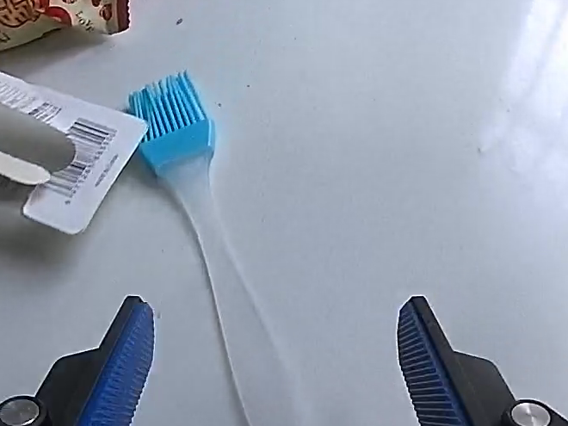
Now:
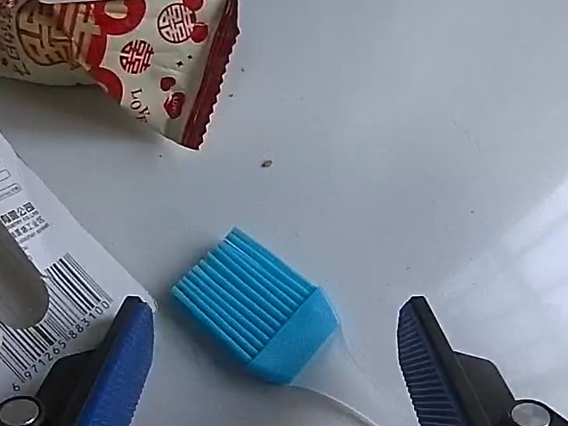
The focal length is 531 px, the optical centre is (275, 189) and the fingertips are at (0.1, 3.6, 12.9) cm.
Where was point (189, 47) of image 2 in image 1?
out of view
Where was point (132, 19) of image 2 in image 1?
out of view
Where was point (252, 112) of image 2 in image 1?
out of view
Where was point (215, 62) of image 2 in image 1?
out of view
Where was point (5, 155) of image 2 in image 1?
[18, 85]
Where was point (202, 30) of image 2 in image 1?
out of view
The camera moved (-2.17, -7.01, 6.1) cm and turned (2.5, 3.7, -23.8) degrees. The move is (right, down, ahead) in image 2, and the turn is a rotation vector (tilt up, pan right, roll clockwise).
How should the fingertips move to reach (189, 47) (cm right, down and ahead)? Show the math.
In image 1: out of view, so can't triangulate
Depth ≈ 15.1 cm
Right of the camera ≈ -2.5 cm
Down from the camera ≈ -4.2 cm
Offset = (right, down, depth) − fingertips = (-2.5, -4.2, 15.1) − (0.1, 3.6, 12.9) = (-2.6, -7.8, 2.2) cm
Between the fingers? no
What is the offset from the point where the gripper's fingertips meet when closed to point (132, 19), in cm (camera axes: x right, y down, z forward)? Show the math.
In image 1: out of view, so can't triangulate
Depth ≈ 13.9 cm
Right of the camera ≈ -4.0 cm
Down from the camera ≈ -4.8 cm
Offset = (right, down, depth) − fingertips = (-4.0, -4.8, 13.9) − (0.1, 3.6, 12.9) = (-4.1, -8.4, 1.0) cm
Between the fingers? no
